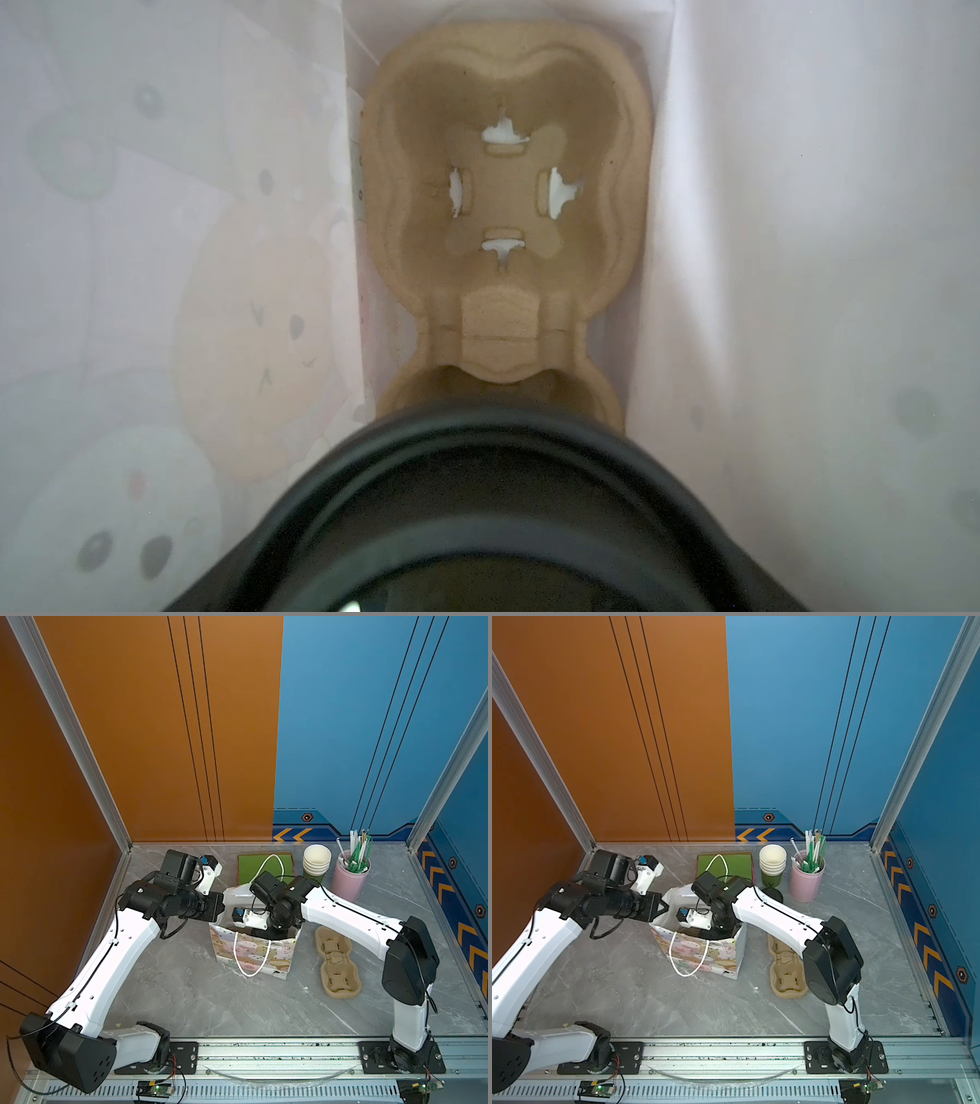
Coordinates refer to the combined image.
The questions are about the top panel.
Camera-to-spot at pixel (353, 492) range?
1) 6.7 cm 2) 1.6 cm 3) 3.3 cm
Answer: 1) 6.7 cm
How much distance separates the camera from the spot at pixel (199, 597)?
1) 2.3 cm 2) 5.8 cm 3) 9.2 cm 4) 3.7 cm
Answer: 2) 5.8 cm
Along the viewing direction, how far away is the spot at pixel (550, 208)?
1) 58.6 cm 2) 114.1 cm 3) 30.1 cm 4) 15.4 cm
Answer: 4) 15.4 cm
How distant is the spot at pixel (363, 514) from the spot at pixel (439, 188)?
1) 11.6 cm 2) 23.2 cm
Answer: 1) 11.6 cm
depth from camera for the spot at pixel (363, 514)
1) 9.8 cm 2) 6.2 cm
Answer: 2) 6.2 cm
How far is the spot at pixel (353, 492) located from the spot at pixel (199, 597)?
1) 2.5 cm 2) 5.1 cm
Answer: 1) 2.5 cm
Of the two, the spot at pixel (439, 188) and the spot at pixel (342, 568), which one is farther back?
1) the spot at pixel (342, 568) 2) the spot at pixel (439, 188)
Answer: 2) the spot at pixel (439, 188)
